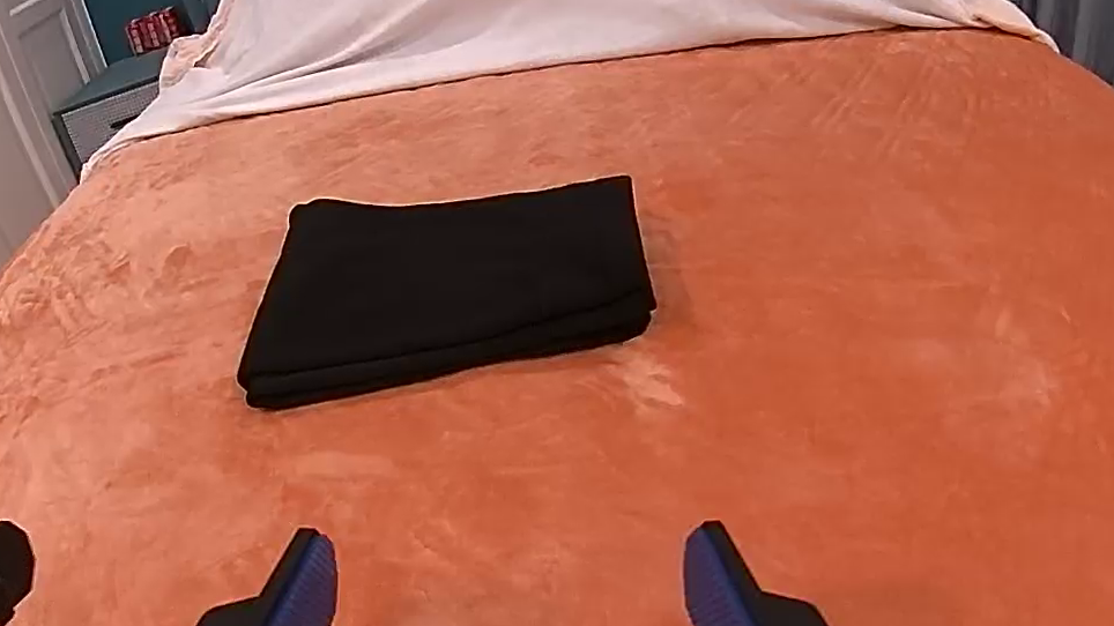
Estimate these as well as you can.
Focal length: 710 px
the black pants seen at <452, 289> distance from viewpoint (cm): 51.9
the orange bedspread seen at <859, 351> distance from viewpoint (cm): 45.5
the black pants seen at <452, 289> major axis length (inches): 12.0
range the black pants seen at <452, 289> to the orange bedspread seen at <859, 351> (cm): 29.7
